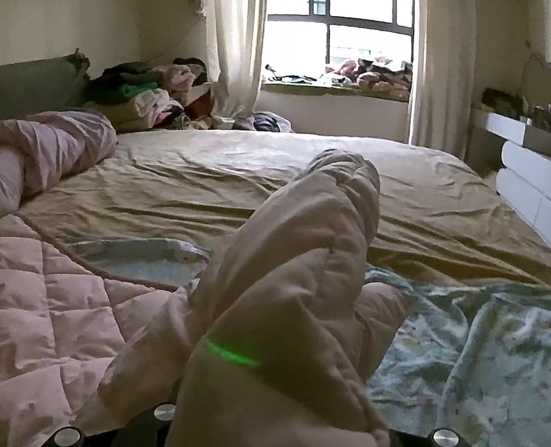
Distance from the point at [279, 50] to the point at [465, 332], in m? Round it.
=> 3.2 m.
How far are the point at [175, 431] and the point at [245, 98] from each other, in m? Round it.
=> 2.6 m.
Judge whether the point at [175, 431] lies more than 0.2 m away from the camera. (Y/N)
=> N.
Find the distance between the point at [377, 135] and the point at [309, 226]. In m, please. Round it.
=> 2.7 m.
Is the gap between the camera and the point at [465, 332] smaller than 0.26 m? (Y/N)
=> N.
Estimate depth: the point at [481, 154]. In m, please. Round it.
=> 2.3 m.
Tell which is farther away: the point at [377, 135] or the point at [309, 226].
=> The point at [377, 135].
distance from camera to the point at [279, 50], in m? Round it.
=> 2.9 m.
